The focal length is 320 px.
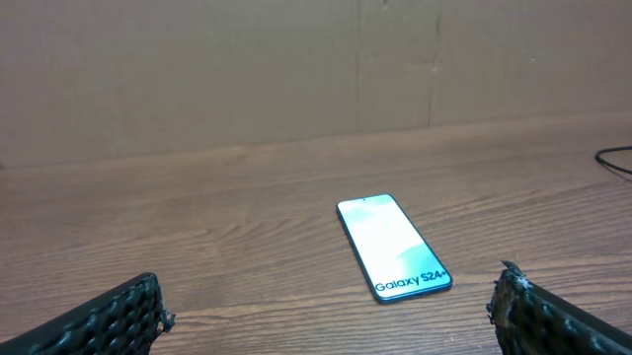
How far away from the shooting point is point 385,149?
0.56 meters

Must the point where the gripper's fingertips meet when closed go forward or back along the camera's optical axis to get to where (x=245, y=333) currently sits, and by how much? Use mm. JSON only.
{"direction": "forward", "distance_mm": 174}

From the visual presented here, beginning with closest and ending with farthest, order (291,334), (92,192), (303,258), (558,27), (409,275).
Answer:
1. (291,334)
2. (409,275)
3. (303,258)
4. (92,192)
5. (558,27)

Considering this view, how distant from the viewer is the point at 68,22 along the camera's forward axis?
1.587ft

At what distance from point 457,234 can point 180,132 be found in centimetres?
48.6

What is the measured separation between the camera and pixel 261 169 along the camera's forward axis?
51.8cm

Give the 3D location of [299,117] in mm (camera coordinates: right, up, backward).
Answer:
(-32, 112, -596)

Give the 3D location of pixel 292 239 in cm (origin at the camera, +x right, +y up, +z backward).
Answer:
(-2.8, -7.0, -36.9)

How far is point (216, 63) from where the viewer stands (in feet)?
1.76

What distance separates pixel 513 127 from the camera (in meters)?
0.60

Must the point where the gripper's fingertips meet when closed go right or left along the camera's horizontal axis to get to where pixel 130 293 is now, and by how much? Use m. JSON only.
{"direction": "left", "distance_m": 0.045}

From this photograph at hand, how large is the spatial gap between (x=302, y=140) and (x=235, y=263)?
31.6 centimetres

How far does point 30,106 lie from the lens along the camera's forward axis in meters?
0.53

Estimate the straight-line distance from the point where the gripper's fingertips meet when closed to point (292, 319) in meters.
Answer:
0.20

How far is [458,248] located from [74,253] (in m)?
0.43

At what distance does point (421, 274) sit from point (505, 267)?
8.8 centimetres

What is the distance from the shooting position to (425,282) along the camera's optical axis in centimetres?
29.3

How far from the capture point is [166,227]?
40.2cm

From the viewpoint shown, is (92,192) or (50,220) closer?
(50,220)

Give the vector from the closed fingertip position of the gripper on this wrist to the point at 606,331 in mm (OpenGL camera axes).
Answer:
(57, 4, 34)

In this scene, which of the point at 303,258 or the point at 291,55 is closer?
the point at 303,258

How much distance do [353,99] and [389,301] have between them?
399 mm

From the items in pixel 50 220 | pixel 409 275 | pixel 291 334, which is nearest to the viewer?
pixel 291 334

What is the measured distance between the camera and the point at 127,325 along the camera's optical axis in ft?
0.26

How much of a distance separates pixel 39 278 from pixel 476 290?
1.464 feet

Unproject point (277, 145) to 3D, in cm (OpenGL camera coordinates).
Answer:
(-7.2, 6.1, -59.5)
